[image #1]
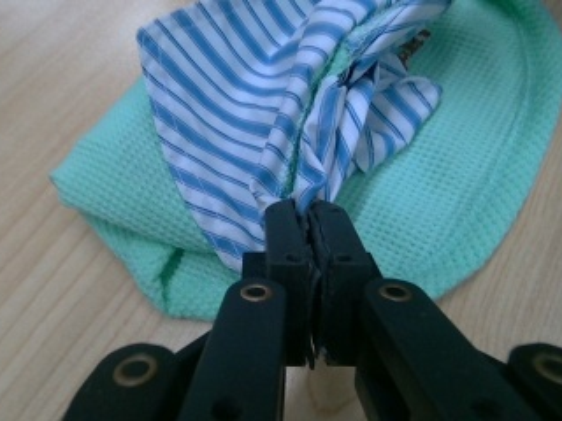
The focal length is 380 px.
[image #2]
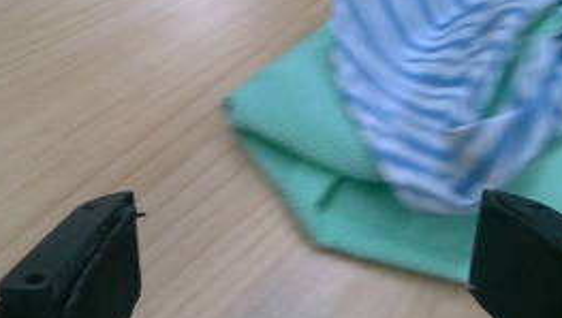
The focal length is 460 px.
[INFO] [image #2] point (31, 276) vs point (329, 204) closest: point (31, 276)
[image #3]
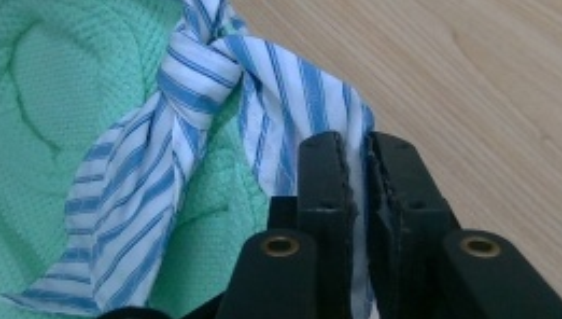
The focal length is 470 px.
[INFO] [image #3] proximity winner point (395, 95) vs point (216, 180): point (216, 180)
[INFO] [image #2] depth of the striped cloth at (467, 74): 179mm
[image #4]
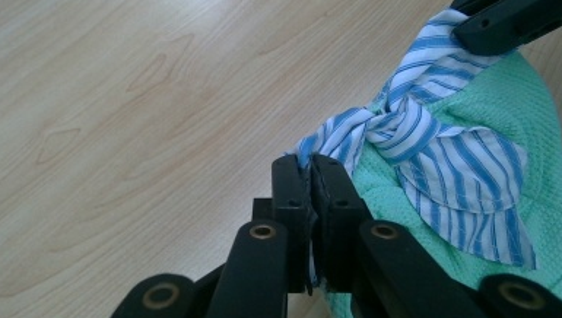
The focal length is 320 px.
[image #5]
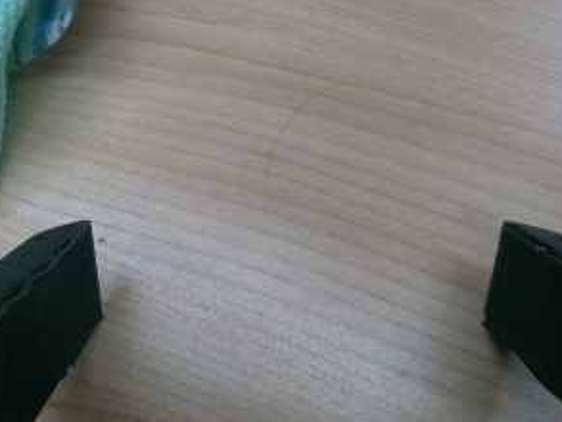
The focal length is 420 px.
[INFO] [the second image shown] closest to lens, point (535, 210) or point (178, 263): point (535, 210)
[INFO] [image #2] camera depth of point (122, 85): 198mm
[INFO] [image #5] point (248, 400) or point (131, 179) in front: point (248, 400)
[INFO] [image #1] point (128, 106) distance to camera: 134mm
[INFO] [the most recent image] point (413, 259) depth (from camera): 102mm
